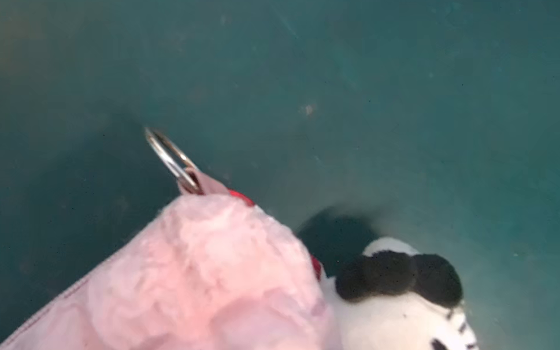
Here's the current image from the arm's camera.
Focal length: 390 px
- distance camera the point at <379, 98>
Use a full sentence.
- The distance from the camera to the point at <379, 98> comes out to 16.7 centimeters.
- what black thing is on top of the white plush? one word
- bow
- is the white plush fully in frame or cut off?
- cut off at the bottom
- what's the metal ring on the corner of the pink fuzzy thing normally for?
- hanging or clipping it to something
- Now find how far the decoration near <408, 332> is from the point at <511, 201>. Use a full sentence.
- A straight line from the point at <511, 201> to the decoration near <408, 332> would be 7.3 centimeters long.
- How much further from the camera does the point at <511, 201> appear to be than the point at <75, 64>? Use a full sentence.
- The point at <511, 201> is farther from the camera than the point at <75, 64> by 2.6 centimeters.
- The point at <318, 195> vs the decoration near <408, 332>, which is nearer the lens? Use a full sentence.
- Of the point at <318, 195> and the decoration near <408, 332>, the one in front from the camera's view is the decoration near <408, 332>.
